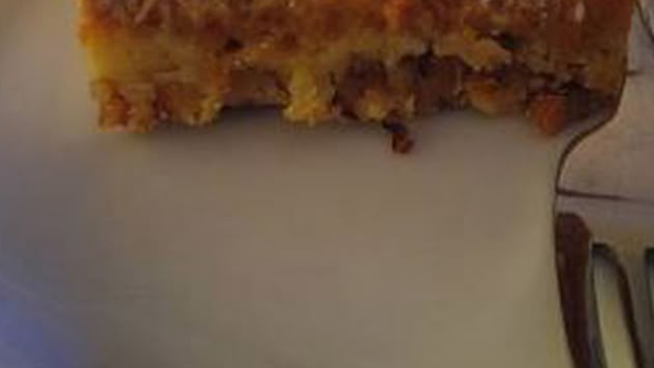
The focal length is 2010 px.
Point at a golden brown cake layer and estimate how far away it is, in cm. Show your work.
Location: (364, 21)
Edges: (83, 33), (632, 0)
Size in pixels = √((632 - 83)² + (33 - 0)²) = 550 px
Physical size ≈ 7.2 cm
Distance = focal length · physical size / size in pixels = 2010 · 7.2 / 550 = 26.3 cm
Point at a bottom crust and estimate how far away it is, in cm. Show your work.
Location: (332, 89)
Edges: (92, 85), (613, 97)
Size in pixels = √((613 - 92)² + (97 - 85)²) = 521 px
Physical size ≈ 6.9 cm
Distance = focal length · physical size / size in pixels = 2010 · 6.9 / 521 = 26.6 cm
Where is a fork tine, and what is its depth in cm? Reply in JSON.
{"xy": [588, 336], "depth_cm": 23.1}
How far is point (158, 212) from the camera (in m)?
0.254
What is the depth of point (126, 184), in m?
0.258
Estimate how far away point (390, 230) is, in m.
0.252
